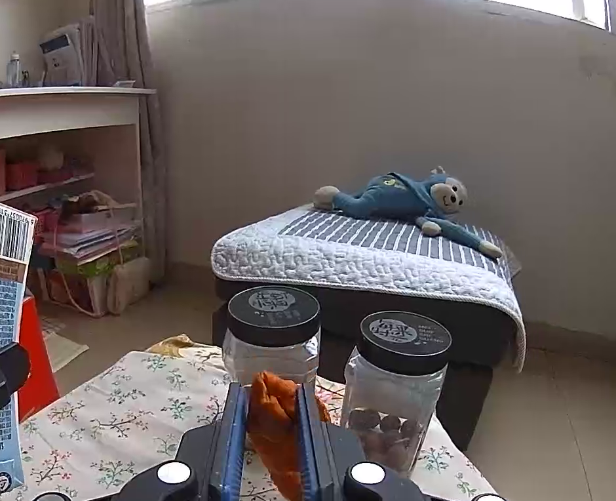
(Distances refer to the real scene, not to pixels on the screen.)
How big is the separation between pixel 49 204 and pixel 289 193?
822 mm

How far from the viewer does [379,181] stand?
0.954 meters

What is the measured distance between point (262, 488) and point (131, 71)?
131.8cm

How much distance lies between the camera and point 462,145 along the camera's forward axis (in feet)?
3.601

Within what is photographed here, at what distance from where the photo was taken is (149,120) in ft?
4.189

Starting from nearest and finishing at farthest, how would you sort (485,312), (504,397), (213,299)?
1. (485,312)
2. (504,397)
3. (213,299)

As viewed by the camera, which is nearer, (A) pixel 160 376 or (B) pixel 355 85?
(A) pixel 160 376

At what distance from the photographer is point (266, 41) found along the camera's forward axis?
1.171 meters

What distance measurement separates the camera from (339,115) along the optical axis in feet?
3.863

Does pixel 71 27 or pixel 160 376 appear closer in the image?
pixel 160 376

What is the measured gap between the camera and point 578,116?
3.146ft

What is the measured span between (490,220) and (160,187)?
3.624 feet

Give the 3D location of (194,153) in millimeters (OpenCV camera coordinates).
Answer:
(-385, -342, 1345)

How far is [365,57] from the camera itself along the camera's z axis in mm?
1107

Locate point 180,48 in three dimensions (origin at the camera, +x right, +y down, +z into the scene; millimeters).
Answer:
(-426, -721, 1251)

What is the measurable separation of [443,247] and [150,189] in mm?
1032

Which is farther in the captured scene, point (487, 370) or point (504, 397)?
point (504, 397)

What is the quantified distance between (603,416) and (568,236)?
1.763ft

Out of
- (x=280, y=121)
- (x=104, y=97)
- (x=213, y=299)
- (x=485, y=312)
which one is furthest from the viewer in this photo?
(x=213, y=299)

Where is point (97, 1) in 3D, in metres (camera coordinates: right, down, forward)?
(-0.702, -0.905, 1.085)

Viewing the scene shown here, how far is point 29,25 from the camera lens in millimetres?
1046

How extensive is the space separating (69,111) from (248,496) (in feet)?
3.462

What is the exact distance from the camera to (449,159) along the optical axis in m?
1.119
